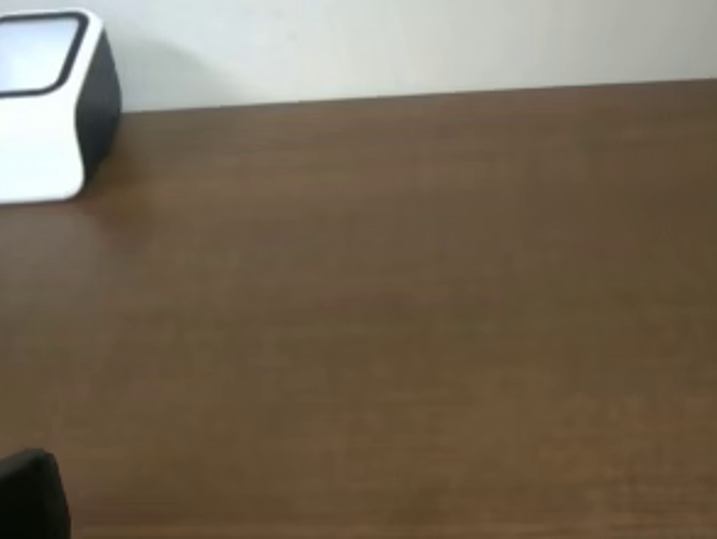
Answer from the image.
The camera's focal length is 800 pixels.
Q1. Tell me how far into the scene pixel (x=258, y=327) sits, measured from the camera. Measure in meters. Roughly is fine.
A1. 0.40 m

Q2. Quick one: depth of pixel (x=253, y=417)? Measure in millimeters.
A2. 350 mm

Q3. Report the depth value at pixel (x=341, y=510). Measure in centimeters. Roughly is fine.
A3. 30 cm

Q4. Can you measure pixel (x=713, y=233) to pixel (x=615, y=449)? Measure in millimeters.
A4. 172 mm

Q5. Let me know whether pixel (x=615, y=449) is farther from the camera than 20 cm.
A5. yep

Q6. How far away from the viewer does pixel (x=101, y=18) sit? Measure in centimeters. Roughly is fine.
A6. 60 cm

